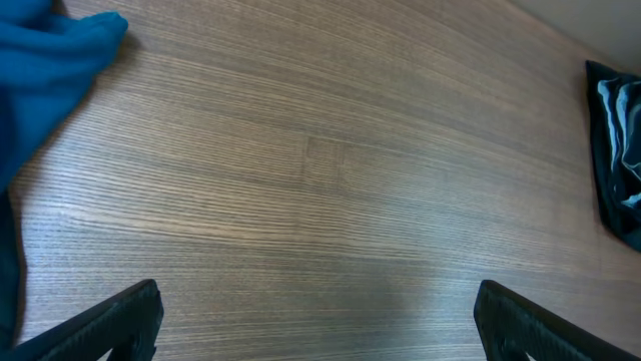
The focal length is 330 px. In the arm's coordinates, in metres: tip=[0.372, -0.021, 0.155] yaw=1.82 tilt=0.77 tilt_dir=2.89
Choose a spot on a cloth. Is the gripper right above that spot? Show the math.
Cloth: pixel (56, 48)
Going straight down, the gripper lands at: (226, 266)
Error right in the picture ≈ -0.113 m
Error up in the picture ≈ 0.128 m
Picture right, in the arm's axes = (cos(yaw), sin(yaw)) = (cos(1.82), sin(1.82)) = (-0.247, 0.969)
Picture up, in the arm's axes = (-sin(yaw), cos(yaw)) = (-0.969, -0.247)
Move = error right × picture right + error up × picture up = -0.113 × (-0.247, 0.969) + 0.128 × (-0.969, -0.247) = (-0.096, -0.141) m
Goal = tip + move = (0.372, -0.021) + (-0.096, -0.141) = (0.276, -0.162) m
Distance to move = √((-0.096)² + (-0.141)²) = 0.171 m
Lined up (within 0.02 m)? 0.171 ≥ 0.02, so no
